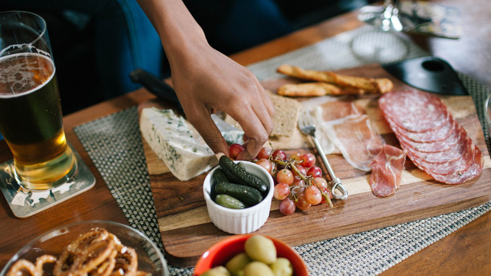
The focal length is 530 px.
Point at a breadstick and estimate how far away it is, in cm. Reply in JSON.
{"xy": [338, 79], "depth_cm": 74.7}
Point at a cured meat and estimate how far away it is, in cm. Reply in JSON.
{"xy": [432, 137], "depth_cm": 66.9}
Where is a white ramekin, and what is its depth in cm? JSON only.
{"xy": [240, 215], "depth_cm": 53.3}
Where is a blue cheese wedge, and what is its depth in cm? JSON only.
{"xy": [176, 143], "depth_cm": 62.4}
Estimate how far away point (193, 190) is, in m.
0.607
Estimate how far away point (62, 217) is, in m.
0.581
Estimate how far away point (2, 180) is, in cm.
61.1
